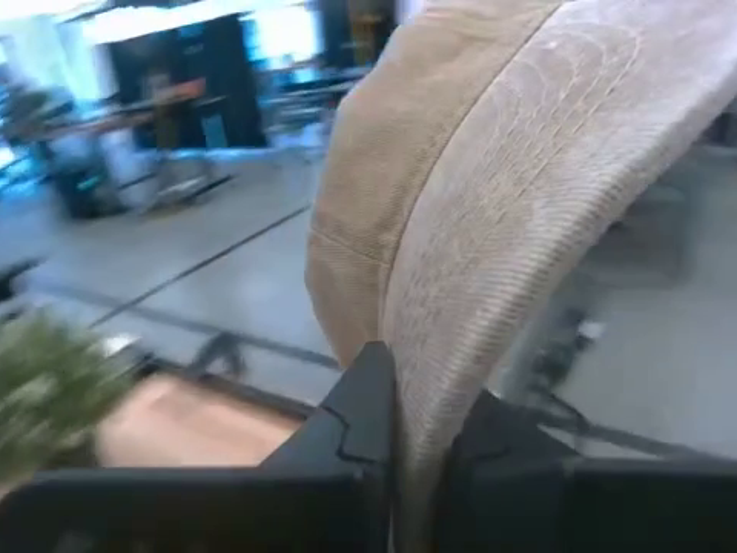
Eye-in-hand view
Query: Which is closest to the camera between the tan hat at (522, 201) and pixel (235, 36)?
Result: the tan hat at (522, 201)
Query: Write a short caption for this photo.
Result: Tan cap held by a dark gripper
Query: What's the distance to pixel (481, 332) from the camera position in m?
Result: 0.08 m
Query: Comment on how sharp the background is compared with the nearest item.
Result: The background is heavily motion-blurred, while the nearest item is fairly clear.
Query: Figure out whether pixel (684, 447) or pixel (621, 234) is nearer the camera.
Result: pixel (684, 447)
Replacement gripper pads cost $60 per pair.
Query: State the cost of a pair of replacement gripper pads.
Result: $60
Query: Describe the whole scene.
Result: A dark two-fingered gripper holds a tan cap by its stitched brim in the foreground. Behind it is a blurred indoor room with a pale floor, furniture and bright windows. Some green foliage shows at the left edge.
